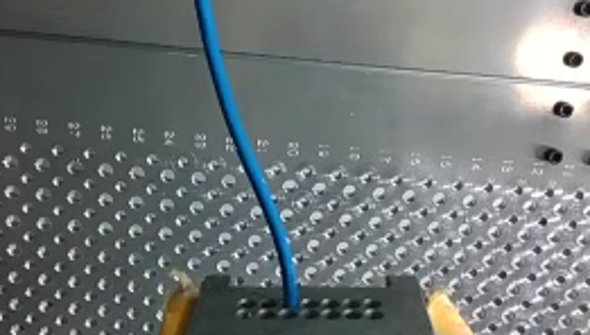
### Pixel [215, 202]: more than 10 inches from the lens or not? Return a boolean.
True

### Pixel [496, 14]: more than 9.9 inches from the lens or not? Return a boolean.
True

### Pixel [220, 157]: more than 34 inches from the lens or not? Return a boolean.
False

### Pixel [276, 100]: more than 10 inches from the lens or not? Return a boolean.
True

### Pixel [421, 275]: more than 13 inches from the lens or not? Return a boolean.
True

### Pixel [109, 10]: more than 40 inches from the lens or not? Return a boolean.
False

